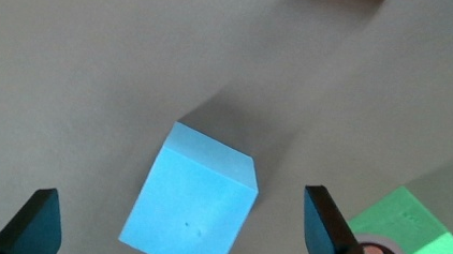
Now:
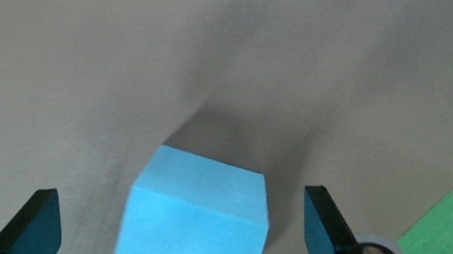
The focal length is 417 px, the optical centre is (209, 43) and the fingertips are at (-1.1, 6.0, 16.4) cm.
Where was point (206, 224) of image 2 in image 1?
[212, 183]
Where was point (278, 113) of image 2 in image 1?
[272, 111]
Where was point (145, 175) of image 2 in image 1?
[169, 139]
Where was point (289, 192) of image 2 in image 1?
[270, 173]
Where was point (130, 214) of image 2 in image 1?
[156, 166]
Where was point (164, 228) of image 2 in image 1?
[180, 181]
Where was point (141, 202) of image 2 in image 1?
[165, 158]
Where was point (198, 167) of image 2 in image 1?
[205, 143]
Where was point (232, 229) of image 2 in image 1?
[230, 189]
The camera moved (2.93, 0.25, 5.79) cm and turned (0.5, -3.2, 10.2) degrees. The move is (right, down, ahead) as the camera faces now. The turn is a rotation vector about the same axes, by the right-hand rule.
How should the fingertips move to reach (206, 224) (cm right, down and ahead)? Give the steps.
Same point in image 1: (212, 183)
Lens distortion: small
Corrected for the turn = (212, 183) rotated by (-0.5, 3.2, -10.2) degrees = (261, 183)
Shift in x = 261 - 206 = 55 px
Pixels from centre = 261 - 209 = 52 px
Depth = (focal length * move right - pixels from centre * move ahead) / shift = (417 * 2.93 - 52 * 5.79) / 55 = (1221.81 - 301.08) / 55 = 920.73 / 55 = 16.7 cm
Right of the camera = (x - centre x) * depth / focal length = (206 - 209) * 16.7 / 417 = -0.1 cm
Down from the camera = (y - centre y) * depth / focal length = (224 - 43) * 16.7 / 417 = 7.2 cm
From the fingertips = (right, down, depth) - fingertips = (-0.1, 7.2, 16.7) - (-1.1, 6.0, 16.4) = (1.0, 1.2, 0.3) cm
Would the fingertips close on that exact spot? maybe
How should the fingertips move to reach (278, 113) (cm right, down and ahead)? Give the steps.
Same point in image 1: (272, 111)
Lens distortion: small
Corrected for the turn = (272, 111) rotated by (-0.5, 3.2, -10.2) degrees = (308, 101)
Shift in x = 308 - 278 = 30 px
Pixels from centre = 308 - 209 = 99 px
Depth = (focal length * move right - pixels from centre * move ahead) / shift = (417 * 2.93 - 99 * 5.79) / 30 = (1221.81 - 573.21) / 30 = 648.6 / 30 = 21.6 cm
Right of the camera = (x - centre x) * depth / focal length = (278 - 209) * 21.6 / 417 = 3.6 cm
Down from the camera = (y - centre y) * depth / focal length = (113 - 43) * 21.6 / 417 = 3.6 cm
From the fingertips = (right, down, depth) - fingertips = (3.6, 3.6, 21.6) - (-1.1, 6.0, 16.4) = (4.7, -2.4, 5.2) cm
Would the fingertips close on that exact spot? no
